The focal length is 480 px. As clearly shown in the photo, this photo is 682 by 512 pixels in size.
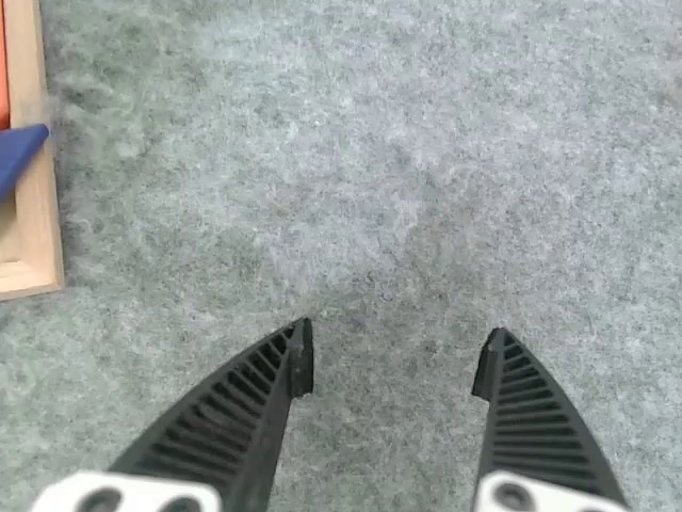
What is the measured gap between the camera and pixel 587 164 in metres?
0.220

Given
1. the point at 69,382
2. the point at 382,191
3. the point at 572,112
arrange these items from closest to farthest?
the point at 69,382, the point at 382,191, the point at 572,112

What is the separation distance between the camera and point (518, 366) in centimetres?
10.8

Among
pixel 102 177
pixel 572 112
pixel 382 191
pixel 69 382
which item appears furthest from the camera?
pixel 572 112

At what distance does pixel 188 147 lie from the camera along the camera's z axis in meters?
0.182

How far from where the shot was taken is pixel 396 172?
19.8 centimetres

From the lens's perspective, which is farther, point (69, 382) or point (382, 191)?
point (382, 191)

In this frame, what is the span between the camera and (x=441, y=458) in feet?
0.544

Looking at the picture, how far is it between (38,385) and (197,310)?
51 mm

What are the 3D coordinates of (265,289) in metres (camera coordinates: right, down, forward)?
(-0.025, 0.014, 0.171)

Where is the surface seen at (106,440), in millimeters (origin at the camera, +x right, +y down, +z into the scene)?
(-69, 57, 146)

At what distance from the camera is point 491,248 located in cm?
19.7

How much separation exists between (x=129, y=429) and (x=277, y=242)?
0.077 metres

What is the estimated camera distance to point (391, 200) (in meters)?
0.193

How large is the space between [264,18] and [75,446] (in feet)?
0.576

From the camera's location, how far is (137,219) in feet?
0.557

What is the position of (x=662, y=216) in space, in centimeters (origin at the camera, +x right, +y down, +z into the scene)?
(14.9, -1.5, 22.1)

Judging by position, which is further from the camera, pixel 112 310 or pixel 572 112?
pixel 572 112

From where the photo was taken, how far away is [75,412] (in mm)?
147

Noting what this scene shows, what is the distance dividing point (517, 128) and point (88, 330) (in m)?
0.189

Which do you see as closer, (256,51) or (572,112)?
(256,51)

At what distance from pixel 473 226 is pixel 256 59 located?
11.3 centimetres

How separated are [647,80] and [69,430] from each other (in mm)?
290
